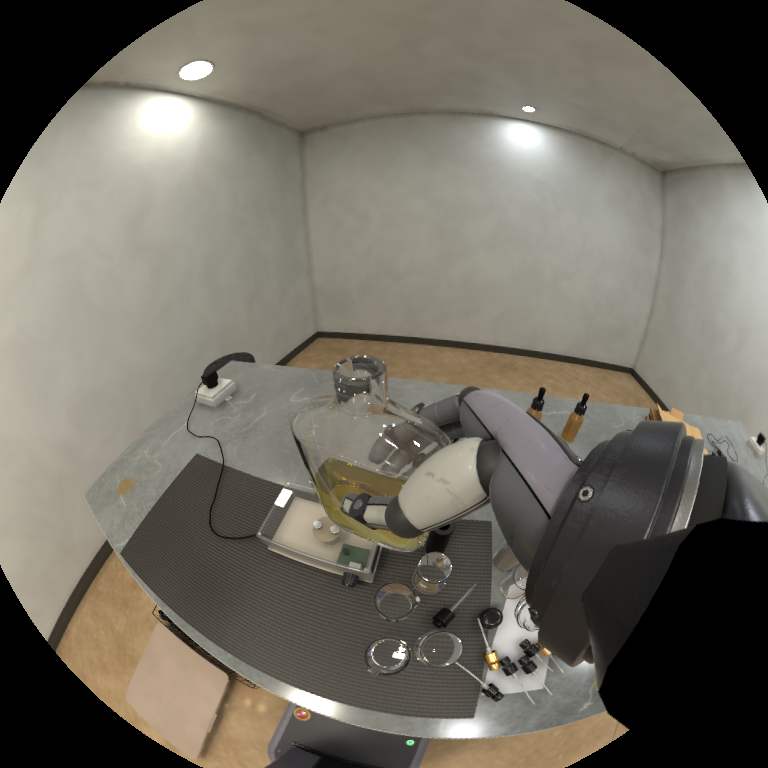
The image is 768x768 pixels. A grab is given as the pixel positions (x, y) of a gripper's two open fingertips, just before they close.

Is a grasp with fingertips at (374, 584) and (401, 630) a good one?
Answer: Yes

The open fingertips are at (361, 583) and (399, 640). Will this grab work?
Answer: No

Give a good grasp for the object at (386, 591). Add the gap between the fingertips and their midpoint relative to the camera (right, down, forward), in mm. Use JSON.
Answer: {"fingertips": [[365, 602], [427, 603]], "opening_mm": 68, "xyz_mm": [13, 239, 205]}

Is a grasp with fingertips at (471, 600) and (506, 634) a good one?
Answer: Yes

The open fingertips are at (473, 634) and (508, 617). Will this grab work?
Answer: Yes

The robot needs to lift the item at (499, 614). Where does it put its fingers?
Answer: [[482, 602], [493, 636]]

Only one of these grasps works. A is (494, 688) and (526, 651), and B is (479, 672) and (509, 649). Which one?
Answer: B

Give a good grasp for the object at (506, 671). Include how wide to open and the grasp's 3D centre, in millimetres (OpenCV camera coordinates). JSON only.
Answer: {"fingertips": [[482, 676], [510, 648]], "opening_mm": 46, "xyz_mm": [124, 306, 138]}

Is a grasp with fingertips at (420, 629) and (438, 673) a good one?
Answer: Yes

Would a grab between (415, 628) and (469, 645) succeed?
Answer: Yes

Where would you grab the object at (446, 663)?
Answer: [[432, 673], [443, 623]]

